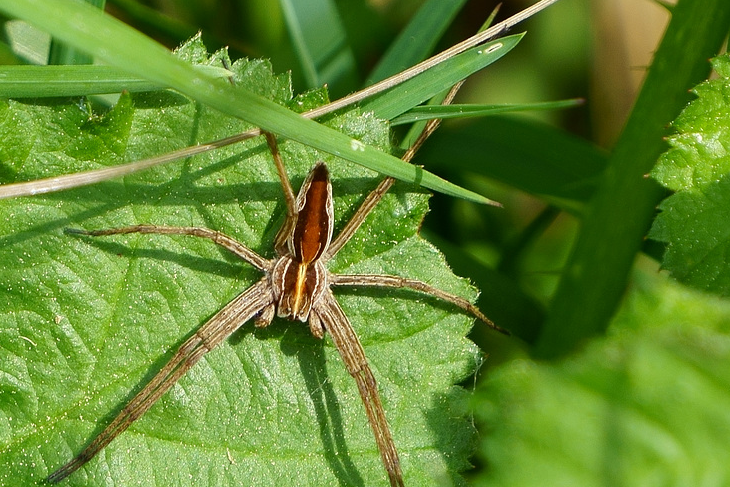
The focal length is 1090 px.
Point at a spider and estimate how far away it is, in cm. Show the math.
Location: (293, 301)
Endpoints: (48, 479), (424, 283)
Size in pixels = √((424 - 48)² + (479 - 283)²) = 424 px
Actual size ≈ 3.3 cm
Depth = focal length · actual size / size in pixels = 1090 · 3.3 / 424 = 8.5 cm
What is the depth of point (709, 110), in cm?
8.1
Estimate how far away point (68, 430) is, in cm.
8.0
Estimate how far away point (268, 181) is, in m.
0.085
